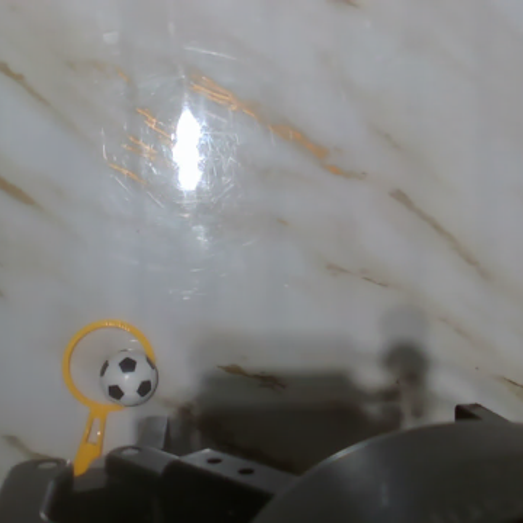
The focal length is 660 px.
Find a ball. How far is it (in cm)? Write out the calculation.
Pixel: (128, 369)
Edges: (100, 378), (157, 378)
Apparent span = 157 - 100 = 57 px
Actual span ≈ 3.5 cm
Depth = focal length · actual span / apparent span = 660 · 3.5 / 57 = 40.5 cm
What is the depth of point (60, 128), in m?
0.424
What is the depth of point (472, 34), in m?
0.421
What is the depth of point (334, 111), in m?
0.423
